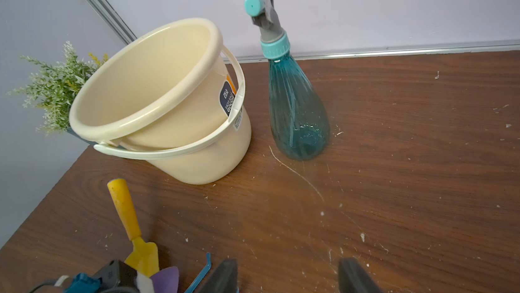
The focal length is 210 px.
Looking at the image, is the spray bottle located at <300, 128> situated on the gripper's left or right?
Right
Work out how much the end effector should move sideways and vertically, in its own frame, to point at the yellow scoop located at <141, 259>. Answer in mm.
Left by 220 mm, down by 207 mm
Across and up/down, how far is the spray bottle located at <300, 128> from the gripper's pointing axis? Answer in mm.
Right by 30 mm, down by 24 mm
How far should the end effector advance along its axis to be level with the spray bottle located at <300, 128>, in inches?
8.9 in
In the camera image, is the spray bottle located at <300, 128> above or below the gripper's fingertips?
Above
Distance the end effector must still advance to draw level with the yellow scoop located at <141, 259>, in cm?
16.2 cm
